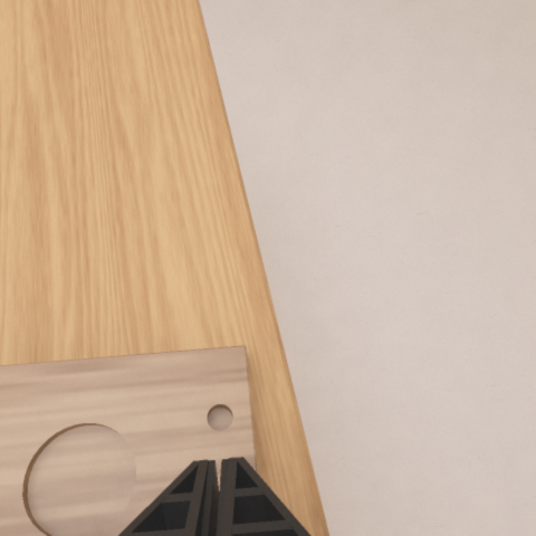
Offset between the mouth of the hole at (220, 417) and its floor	0.006 m
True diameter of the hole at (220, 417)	0.008 m
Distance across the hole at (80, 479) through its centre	0.030 m
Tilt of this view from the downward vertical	28 deg
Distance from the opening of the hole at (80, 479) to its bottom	0.004 m
